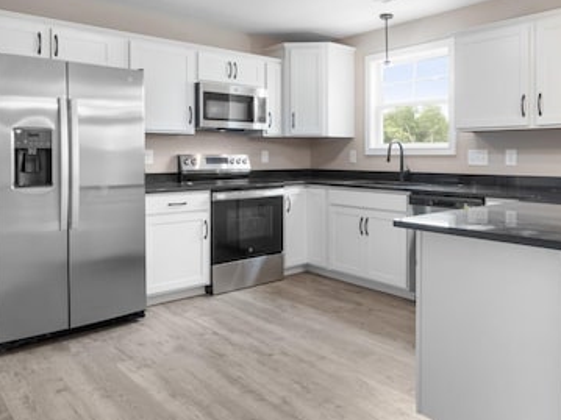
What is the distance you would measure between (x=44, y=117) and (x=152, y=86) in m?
1.07

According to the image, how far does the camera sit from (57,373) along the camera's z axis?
2.56 metres

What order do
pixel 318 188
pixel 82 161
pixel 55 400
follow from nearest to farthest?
pixel 55 400 < pixel 82 161 < pixel 318 188

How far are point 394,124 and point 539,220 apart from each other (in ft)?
9.37

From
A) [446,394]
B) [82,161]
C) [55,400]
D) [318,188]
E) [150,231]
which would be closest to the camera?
[446,394]

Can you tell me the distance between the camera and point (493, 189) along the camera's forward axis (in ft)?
11.4

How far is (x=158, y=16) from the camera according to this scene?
13.2ft

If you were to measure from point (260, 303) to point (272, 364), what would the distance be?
105 centimetres

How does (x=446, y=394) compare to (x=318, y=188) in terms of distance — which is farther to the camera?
(x=318, y=188)

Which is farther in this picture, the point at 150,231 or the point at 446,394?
the point at 150,231

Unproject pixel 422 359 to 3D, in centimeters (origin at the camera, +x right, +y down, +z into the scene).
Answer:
(55, 57, 188)

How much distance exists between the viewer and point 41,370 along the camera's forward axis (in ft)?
8.53

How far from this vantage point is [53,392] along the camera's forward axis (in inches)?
92.9

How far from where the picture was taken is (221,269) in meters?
3.87

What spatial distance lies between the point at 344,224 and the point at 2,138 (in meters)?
2.61

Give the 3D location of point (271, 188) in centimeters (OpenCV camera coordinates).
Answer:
(-8, -20, 408)

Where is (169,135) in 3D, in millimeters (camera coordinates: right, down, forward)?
(-964, -664, 4149)

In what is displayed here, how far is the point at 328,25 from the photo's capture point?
14.0 ft

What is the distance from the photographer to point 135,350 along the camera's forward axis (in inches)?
112

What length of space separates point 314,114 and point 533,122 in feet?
6.44

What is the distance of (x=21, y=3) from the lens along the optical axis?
3358mm

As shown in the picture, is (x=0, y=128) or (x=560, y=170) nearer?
(x=0, y=128)

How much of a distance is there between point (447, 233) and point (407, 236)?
2.03 meters
